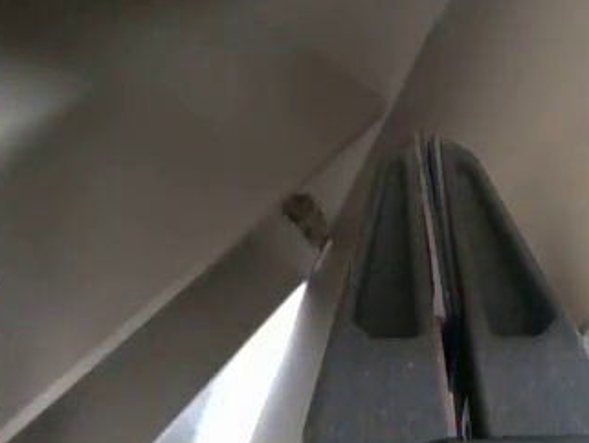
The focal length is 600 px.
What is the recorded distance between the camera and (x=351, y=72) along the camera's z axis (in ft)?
1.663

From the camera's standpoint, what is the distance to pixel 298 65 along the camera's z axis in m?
0.499

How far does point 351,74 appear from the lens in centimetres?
50.8

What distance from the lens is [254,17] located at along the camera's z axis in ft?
1.709

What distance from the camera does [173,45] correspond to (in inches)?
18.34

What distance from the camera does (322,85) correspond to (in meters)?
0.493

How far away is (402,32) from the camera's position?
45.8cm
